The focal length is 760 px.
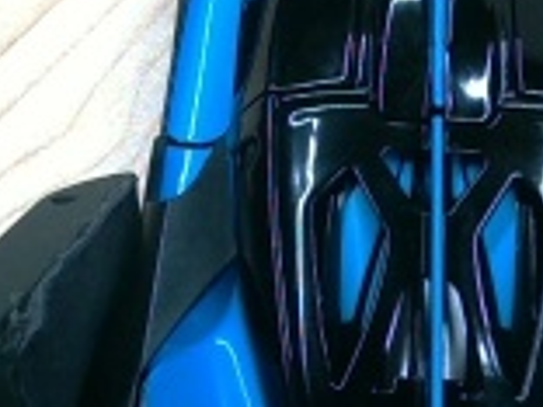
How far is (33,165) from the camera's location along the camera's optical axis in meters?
0.126

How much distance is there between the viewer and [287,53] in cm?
9.0

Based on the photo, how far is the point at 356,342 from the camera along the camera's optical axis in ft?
0.258

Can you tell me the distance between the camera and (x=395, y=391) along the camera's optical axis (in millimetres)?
76

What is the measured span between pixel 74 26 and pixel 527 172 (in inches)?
3.47

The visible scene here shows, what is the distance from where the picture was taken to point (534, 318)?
0.078 metres

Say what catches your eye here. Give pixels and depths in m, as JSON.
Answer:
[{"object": "car", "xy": [429, 99], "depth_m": 0.085}]

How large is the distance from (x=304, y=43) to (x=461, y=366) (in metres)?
0.041

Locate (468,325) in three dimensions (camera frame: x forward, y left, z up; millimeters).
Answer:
(78, -21, -13)

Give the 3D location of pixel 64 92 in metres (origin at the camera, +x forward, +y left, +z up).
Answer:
(0.132, 0.034, 0.018)

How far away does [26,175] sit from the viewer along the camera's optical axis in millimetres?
125

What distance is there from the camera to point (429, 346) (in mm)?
77

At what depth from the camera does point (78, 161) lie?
12.6 cm
